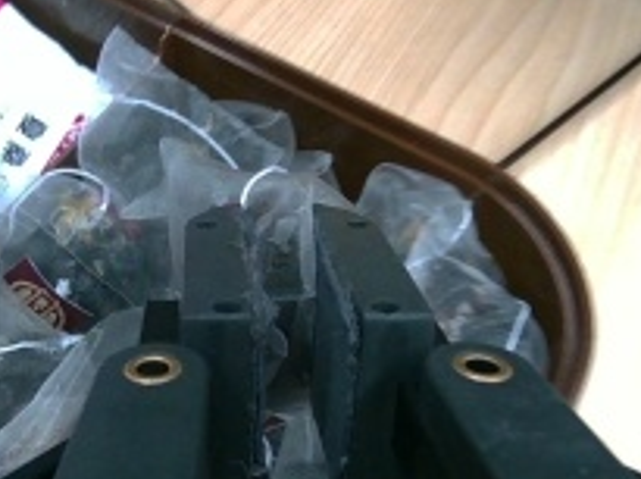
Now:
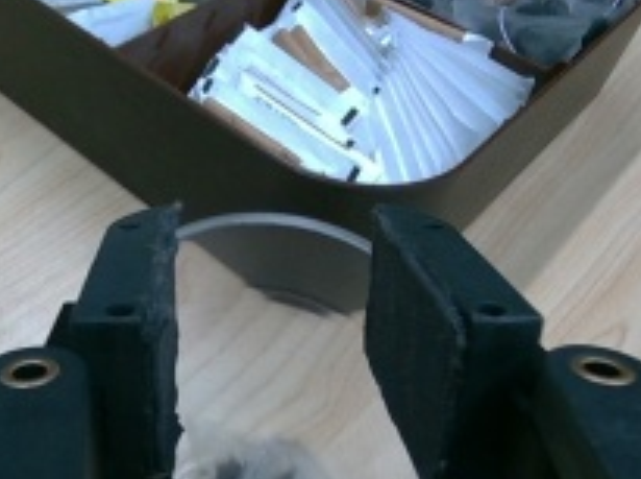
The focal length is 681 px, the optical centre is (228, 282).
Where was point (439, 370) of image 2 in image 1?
on the gripper
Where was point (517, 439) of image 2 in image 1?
on the gripper
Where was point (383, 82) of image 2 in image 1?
out of view
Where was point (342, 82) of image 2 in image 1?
out of view
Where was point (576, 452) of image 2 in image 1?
on the gripper
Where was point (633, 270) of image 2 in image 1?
out of view
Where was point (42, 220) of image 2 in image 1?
out of view
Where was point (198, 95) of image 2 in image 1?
out of view
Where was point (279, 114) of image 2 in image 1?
out of view
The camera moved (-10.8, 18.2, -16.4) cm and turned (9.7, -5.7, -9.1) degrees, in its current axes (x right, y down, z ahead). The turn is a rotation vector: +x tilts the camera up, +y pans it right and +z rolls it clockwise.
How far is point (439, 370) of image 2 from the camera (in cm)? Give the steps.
Match in image 1: it moves with the camera, so can't triangulate
Estimated depth ≈ 8.6 cm
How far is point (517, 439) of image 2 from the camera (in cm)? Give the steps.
Match in image 1: it moves with the camera, so can't triangulate
Estimated depth ≈ 8.2 cm
